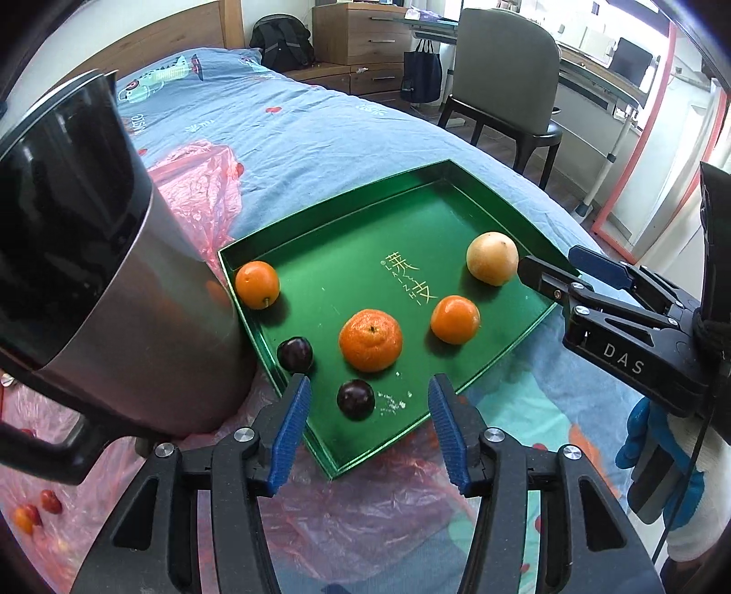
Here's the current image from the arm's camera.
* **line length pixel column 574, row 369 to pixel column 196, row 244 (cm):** 40.3
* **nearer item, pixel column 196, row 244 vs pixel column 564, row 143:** pixel column 196, row 244
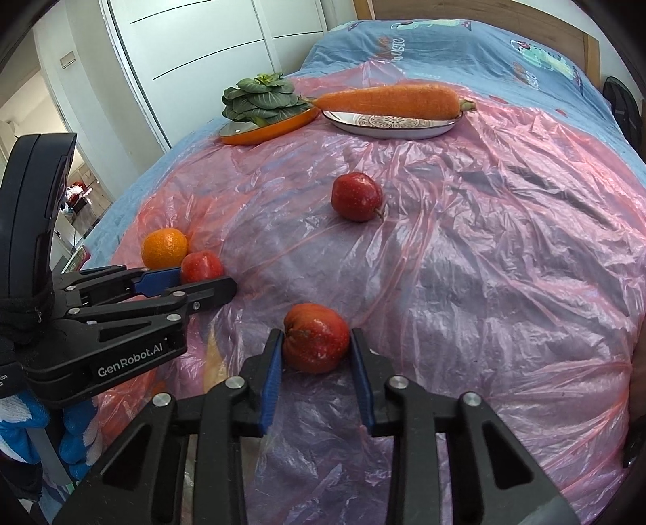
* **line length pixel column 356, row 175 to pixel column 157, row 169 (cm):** 43.6
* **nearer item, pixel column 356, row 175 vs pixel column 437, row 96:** pixel column 356, row 175
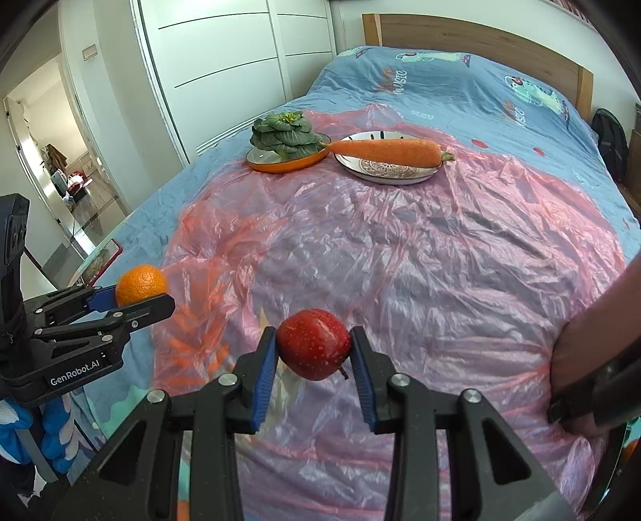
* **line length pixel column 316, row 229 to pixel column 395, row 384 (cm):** 23.5
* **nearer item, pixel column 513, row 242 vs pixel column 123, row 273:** pixel column 513, row 242
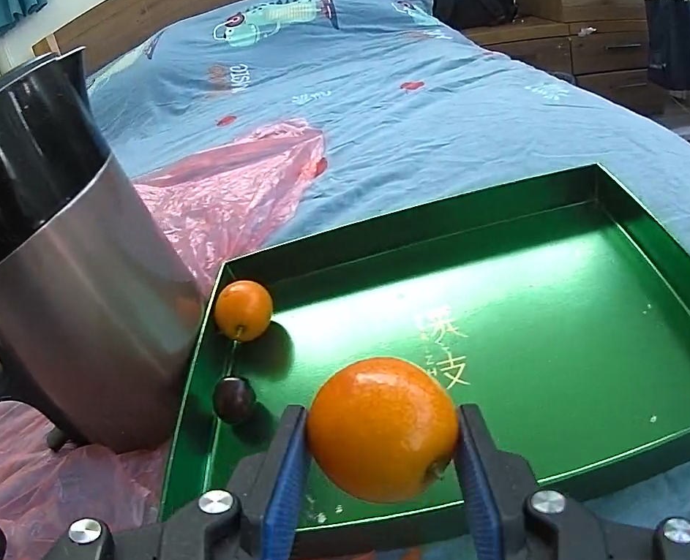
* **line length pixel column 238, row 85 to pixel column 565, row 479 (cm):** 115.7
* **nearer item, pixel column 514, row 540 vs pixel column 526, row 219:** pixel column 514, row 540
